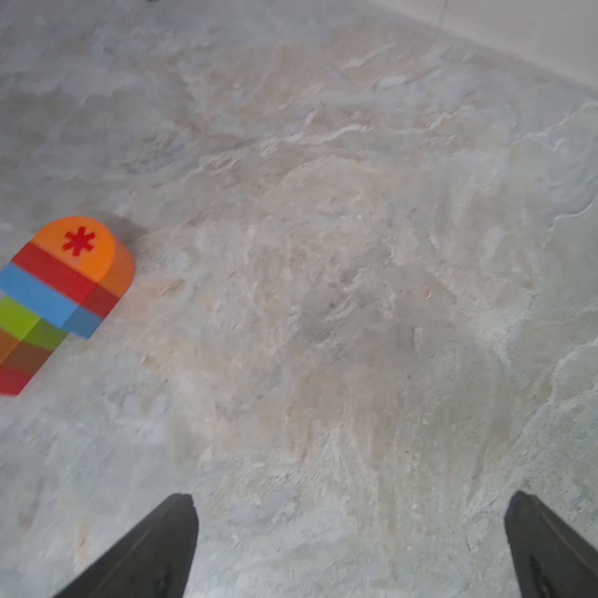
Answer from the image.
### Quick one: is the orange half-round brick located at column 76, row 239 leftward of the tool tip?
yes

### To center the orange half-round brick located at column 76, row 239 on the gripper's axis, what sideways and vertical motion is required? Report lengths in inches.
left by 8.2 / up by 0.9

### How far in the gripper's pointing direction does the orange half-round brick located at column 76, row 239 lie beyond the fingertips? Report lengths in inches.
7.4

